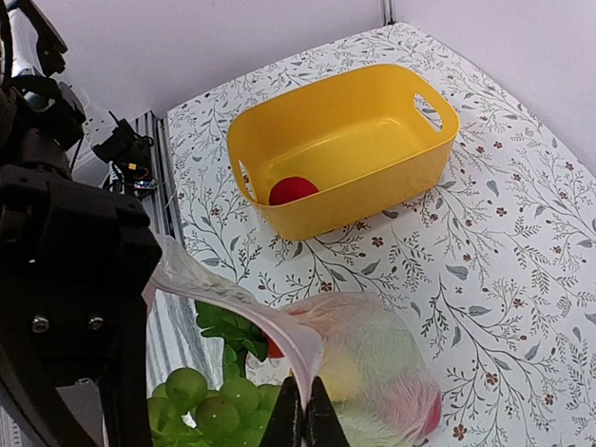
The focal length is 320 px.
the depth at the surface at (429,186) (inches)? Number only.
17.7

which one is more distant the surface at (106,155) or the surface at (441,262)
surface at (106,155)

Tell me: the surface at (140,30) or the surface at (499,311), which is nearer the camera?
surface at (499,311)

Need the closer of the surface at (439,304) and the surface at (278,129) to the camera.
surface at (439,304)

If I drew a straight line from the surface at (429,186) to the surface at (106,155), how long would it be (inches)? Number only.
22.9

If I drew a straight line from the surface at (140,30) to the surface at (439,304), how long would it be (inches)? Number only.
32.0

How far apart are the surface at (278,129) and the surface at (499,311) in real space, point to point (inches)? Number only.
17.0

